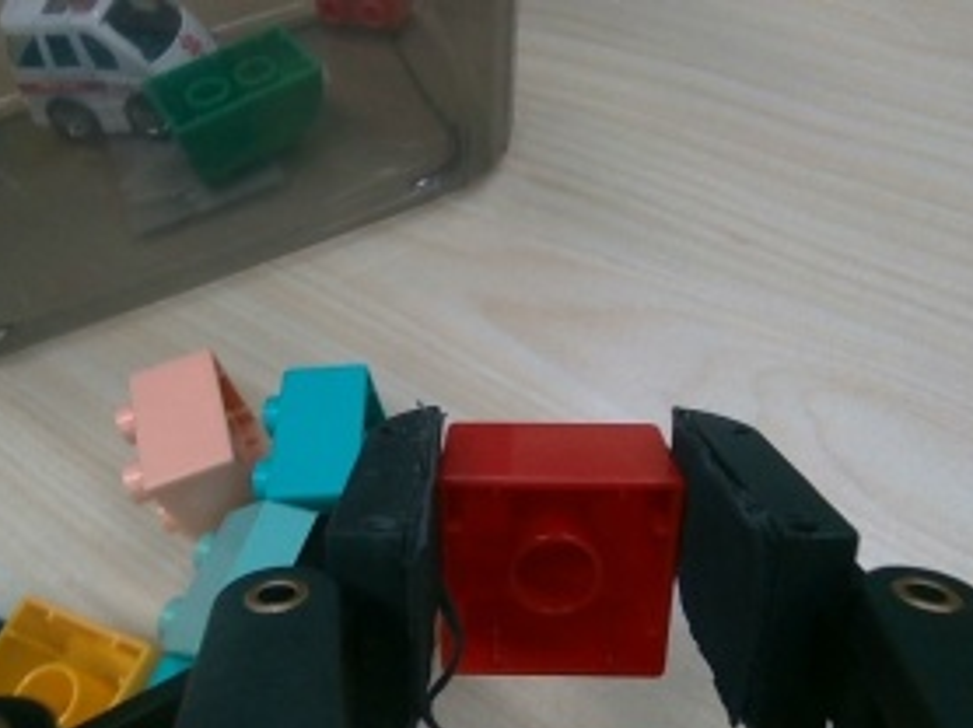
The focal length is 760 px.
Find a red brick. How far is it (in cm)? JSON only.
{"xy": [558, 547], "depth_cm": 9.4}
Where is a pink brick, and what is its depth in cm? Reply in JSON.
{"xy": [183, 428], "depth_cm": 16.2}
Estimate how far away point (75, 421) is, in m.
0.204
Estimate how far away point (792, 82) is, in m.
0.254
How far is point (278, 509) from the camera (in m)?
0.150
